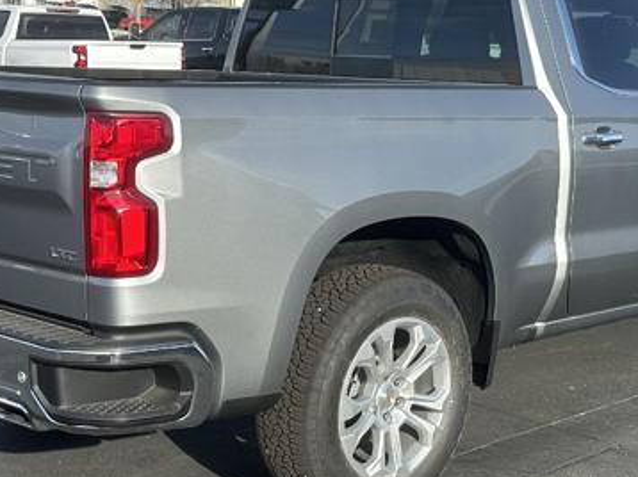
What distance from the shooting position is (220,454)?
192 inches

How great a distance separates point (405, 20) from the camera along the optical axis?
532 centimetres

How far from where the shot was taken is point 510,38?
15.8 ft

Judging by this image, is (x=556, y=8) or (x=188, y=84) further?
(x=556, y=8)

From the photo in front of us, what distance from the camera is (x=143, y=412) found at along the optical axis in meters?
3.47

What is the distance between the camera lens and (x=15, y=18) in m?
19.5

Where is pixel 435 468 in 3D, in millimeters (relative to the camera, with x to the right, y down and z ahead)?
(424, 837, 4318)

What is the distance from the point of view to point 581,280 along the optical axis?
485 cm

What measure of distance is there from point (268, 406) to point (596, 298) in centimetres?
179

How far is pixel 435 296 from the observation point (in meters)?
4.23

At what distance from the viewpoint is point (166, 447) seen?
496cm

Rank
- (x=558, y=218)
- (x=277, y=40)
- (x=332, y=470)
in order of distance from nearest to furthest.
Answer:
(x=332, y=470) → (x=558, y=218) → (x=277, y=40)

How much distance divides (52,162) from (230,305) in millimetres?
660

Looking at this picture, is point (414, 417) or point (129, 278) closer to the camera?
point (129, 278)

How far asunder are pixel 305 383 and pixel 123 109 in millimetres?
1098

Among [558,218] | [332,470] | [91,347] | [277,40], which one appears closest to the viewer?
[91,347]

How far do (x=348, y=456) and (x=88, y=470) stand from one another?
4.02ft

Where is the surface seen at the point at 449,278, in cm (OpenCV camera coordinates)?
(50, 15, 456)

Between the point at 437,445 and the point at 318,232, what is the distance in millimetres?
1040

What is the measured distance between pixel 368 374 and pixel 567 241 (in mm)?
1144

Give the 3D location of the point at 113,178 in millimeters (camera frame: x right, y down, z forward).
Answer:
(-569, -165, 3324)

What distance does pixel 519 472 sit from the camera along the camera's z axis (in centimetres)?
468
